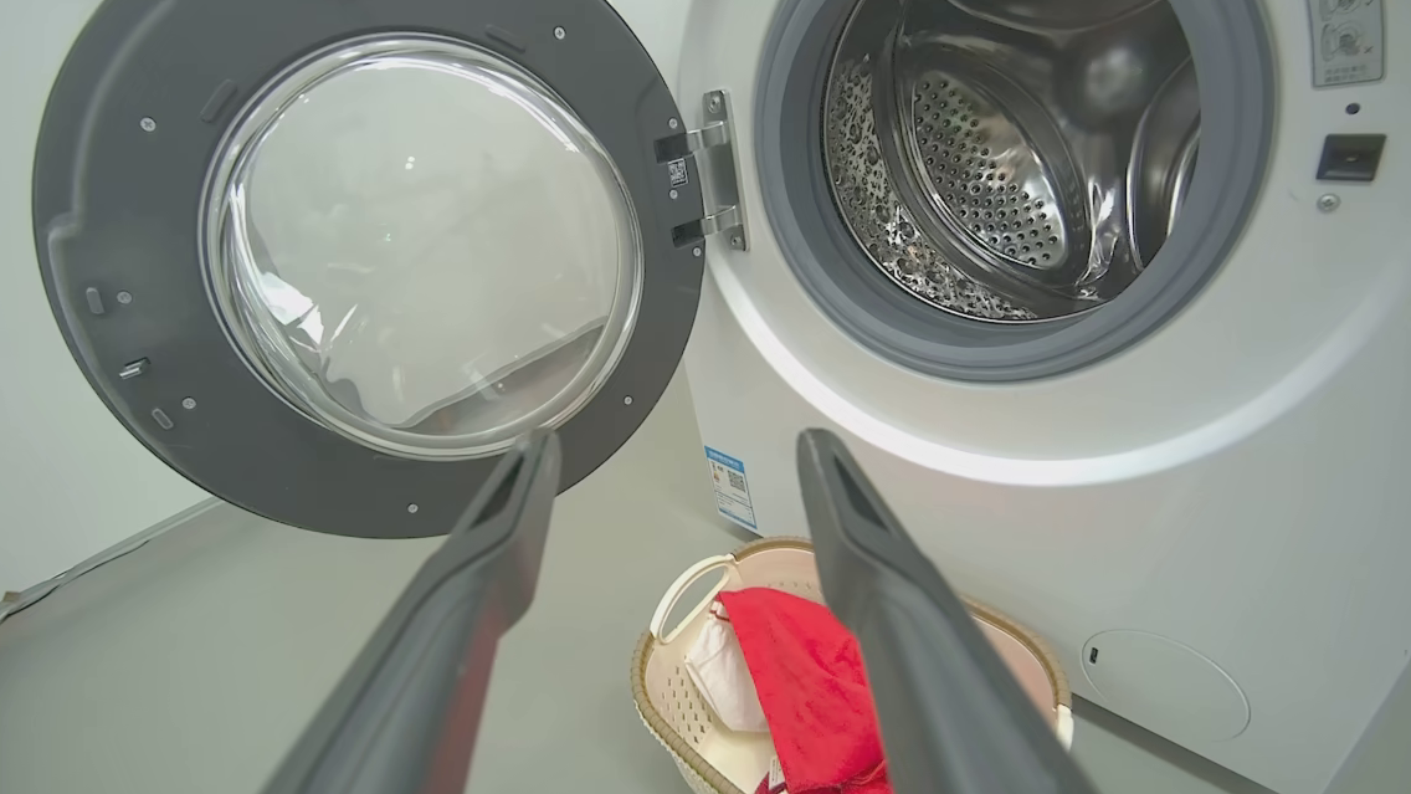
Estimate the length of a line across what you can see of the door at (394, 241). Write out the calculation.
Real span ~ 46.6 cm
Edge pixels: (35, 241), (702, 241)
Span in the image = 702 - 35 = 667 px
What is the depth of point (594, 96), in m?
0.465
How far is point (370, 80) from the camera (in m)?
0.369
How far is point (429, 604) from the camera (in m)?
0.076
